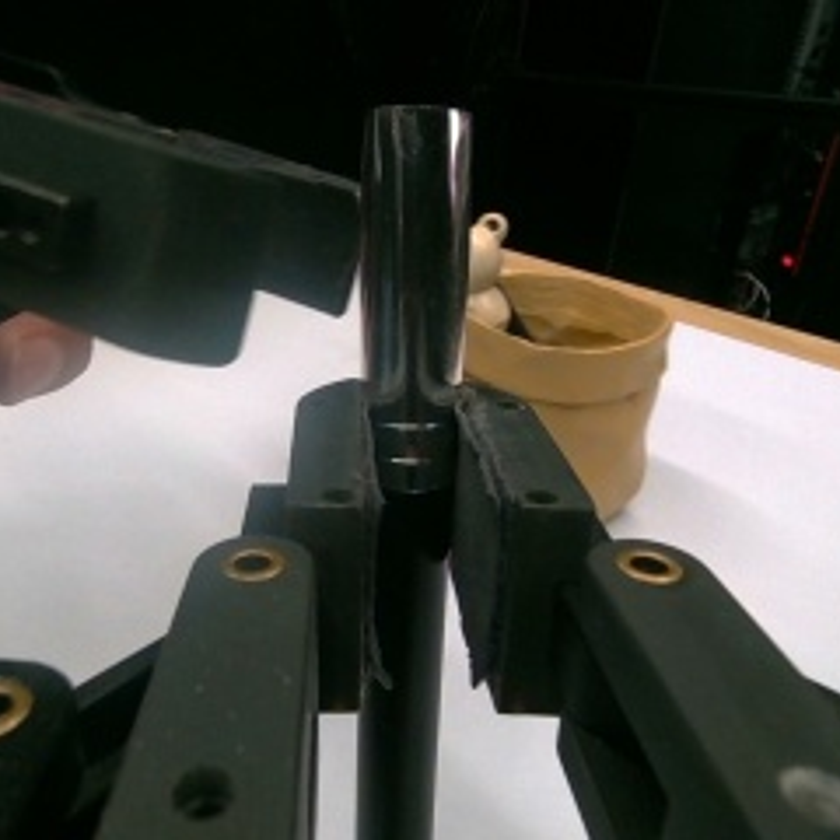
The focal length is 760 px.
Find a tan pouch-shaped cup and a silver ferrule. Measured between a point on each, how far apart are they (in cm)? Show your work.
Tan pouch-shaped cup: pixel (586, 369), depth ≈ 23.4 cm
Silver ferrule: pixel (418, 141), depth ≈ 7.7 cm
Gap in the image plane ≈ 6.9 cm
Depth gap = 23.4 - 7.7 = 15.7 cm
Total distance = sqrt(gap in the image plane^2 + depth gap^2) = sqrt(6.9^2 + 15.7^2) = 17.1 cm
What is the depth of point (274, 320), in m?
0.46
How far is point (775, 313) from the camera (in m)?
1.78
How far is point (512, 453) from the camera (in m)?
0.08
